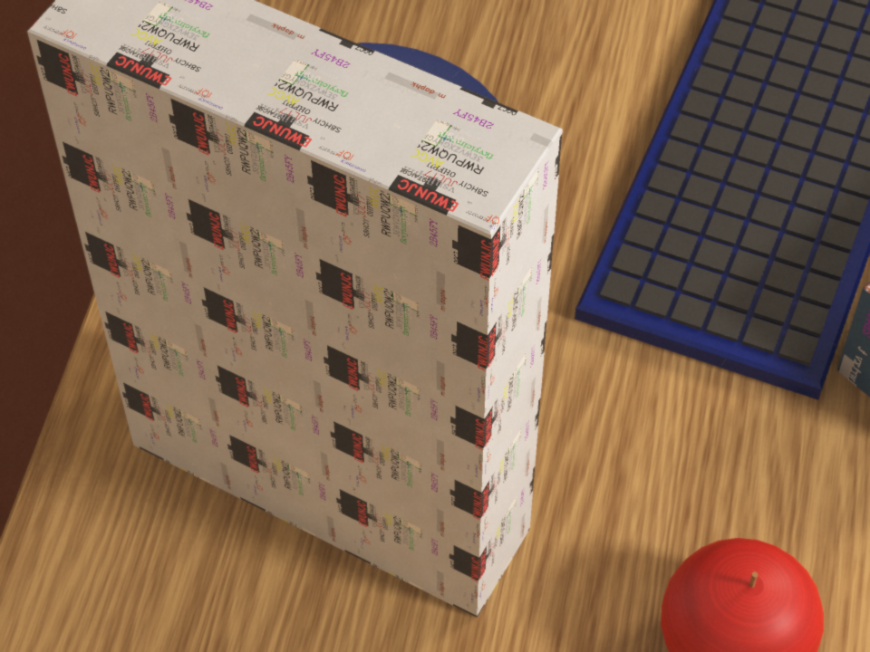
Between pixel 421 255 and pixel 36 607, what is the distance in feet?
1.069

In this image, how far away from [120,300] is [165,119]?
0.501 ft

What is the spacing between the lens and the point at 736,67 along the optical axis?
108.0 centimetres

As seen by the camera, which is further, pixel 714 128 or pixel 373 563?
pixel 714 128

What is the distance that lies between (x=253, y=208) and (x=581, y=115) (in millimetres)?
390

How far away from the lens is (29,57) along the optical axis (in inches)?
88.87

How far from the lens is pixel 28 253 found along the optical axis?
209.9 centimetres

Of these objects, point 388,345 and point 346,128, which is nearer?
point 346,128

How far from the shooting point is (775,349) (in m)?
0.974

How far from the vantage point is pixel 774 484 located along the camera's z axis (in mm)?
947

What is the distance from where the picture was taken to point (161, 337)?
0.850 m

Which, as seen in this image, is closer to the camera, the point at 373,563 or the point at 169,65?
the point at 169,65

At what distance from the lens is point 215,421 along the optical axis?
0.888 meters

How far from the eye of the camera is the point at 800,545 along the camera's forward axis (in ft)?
3.044

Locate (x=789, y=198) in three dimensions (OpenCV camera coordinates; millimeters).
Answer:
(187, -67, 1024)

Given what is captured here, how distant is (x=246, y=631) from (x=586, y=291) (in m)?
0.248

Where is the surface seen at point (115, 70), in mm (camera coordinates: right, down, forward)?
(-116, -93, 701)

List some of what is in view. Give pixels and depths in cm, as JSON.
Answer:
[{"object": "box", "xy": [314, 273], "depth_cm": 74.0}]
